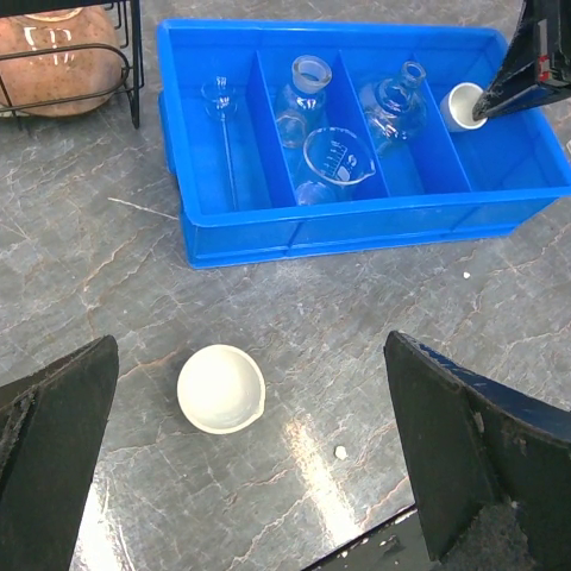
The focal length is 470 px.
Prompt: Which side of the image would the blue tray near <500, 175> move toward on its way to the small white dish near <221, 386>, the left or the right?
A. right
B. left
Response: B. left

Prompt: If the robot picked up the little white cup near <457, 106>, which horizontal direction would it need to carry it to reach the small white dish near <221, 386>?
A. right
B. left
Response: B. left

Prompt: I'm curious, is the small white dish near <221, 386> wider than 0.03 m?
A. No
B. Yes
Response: B. Yes

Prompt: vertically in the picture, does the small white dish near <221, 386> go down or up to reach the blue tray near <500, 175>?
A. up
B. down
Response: A. up

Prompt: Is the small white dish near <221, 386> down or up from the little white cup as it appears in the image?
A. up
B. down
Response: B. down

